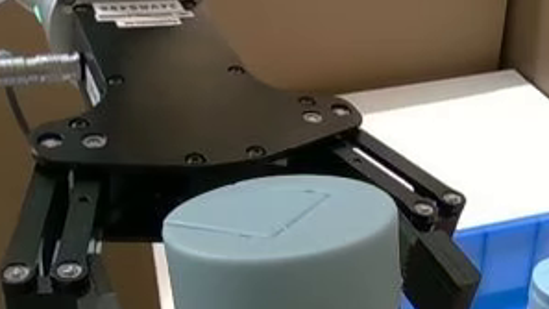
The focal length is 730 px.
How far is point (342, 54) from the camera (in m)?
0.92
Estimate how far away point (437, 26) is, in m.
0.93
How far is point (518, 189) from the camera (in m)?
0.74
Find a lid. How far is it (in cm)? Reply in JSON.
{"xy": [283, 265], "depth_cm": 12.9}
